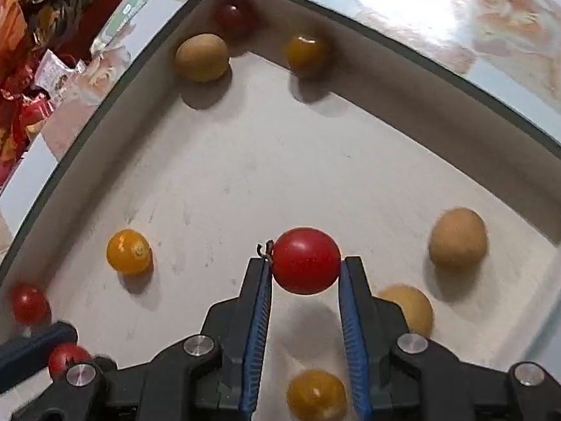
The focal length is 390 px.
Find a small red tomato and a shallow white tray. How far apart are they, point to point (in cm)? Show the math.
Small red tomato: at (306, 256), depth ≈ 11.5 cm
Shallow white tray: at (363, 156), depth ≈ 17.0 cm
Offset in the image plane ≈ 4.1 cm
Depth offset = 17.0 - 11.5 = 5.5 cm
Distance = sqrt(offset in the image plane^2 + depth offset^2) = sqrt(4.1^2 + 5.5^2) = 6.9 cm
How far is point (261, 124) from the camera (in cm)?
18.4
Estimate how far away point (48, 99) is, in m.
0.427
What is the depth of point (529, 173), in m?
0.145
